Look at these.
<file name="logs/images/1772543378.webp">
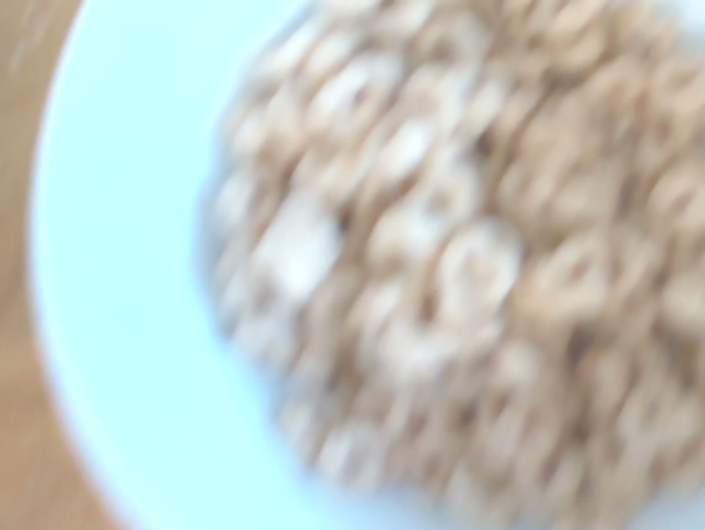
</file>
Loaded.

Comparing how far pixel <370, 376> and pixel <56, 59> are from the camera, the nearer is pixel <370, 376>.
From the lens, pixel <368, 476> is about 26.9cm away.
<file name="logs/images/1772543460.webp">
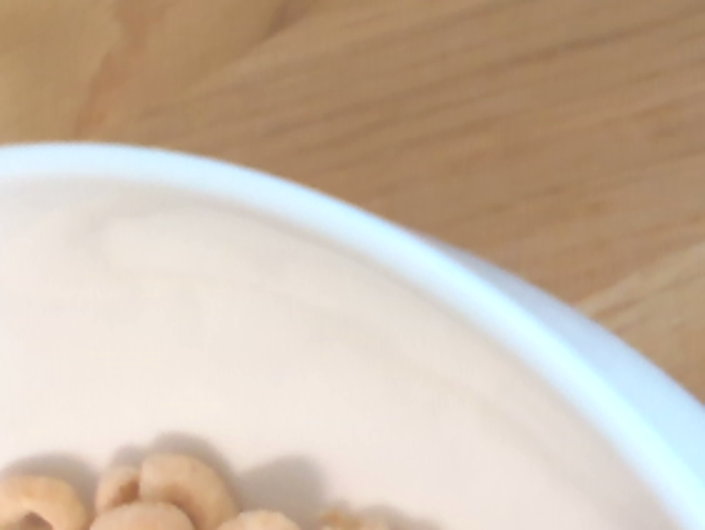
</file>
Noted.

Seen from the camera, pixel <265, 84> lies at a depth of 19.9cm.
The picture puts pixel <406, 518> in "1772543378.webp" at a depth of 26.5cm.
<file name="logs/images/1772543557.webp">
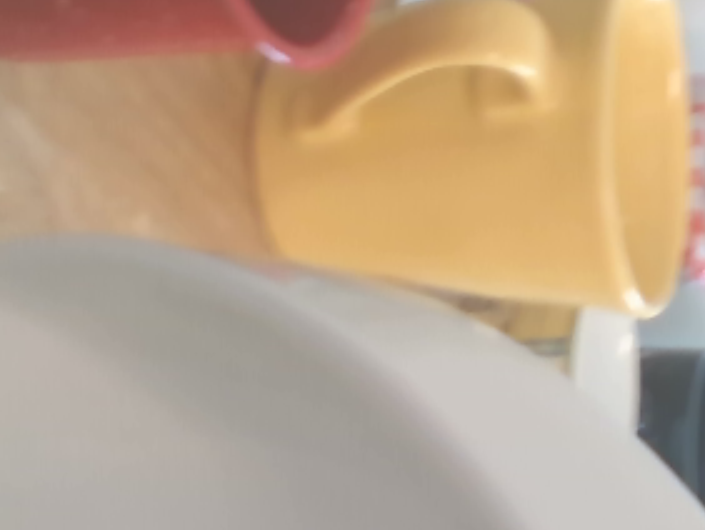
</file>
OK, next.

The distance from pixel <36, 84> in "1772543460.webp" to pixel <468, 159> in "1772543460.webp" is 6.5cm.
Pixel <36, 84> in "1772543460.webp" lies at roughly 21.3cm from the camera.
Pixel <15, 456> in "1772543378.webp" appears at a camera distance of 31.2cm.
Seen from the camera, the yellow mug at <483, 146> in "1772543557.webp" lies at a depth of 40.3cm.
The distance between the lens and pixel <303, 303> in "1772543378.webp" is 27.9cm.
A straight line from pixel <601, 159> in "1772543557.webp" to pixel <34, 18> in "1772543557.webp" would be 15.1cm long.
